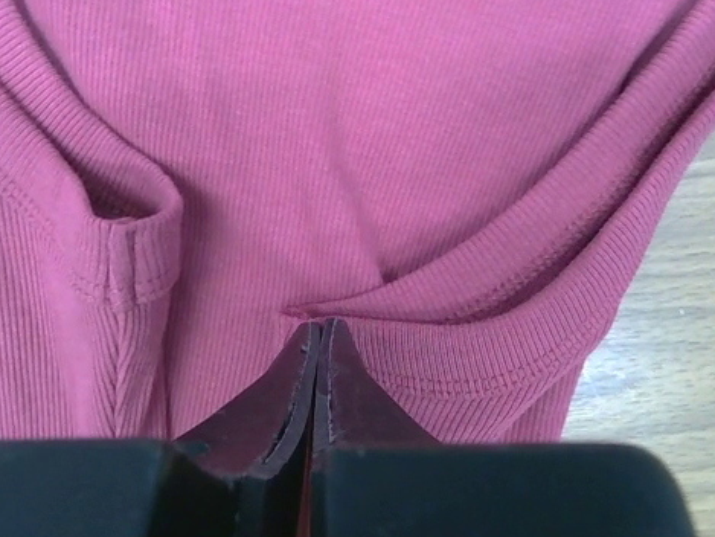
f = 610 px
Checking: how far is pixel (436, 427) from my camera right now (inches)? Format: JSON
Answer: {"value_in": 6}
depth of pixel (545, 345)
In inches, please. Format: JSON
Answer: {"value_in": 6}
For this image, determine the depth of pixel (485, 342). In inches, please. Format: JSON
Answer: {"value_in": 6}
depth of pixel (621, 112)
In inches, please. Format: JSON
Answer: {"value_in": 6}
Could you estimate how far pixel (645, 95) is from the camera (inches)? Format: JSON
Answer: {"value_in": 6}
